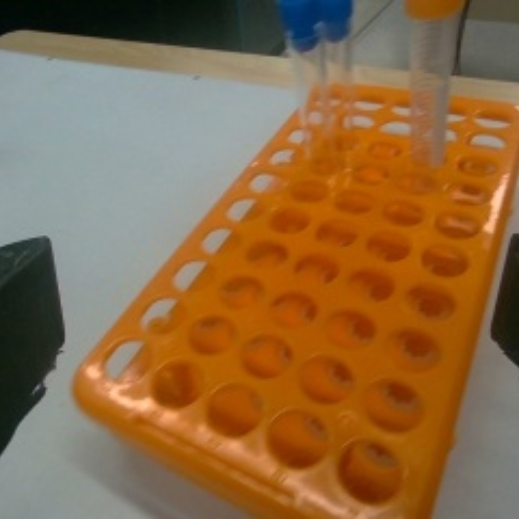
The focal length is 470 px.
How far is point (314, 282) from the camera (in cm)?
18.9
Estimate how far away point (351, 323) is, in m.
0.17
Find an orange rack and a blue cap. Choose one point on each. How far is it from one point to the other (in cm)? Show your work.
Orange rack: pixel (277, 366), depth ≈ 16.3 cm
Blue cap: pixel (299, 37), depth ≈ 18.6 cm
Gap across the image ≈ 12.5 cm
Depth gap = 18.6 - 16.3 = 2.3 cm
Distance = √(gap across the image² + depth gap²) = √(12.5² + 2.3²) = 12.7 cm
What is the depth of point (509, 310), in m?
0.08
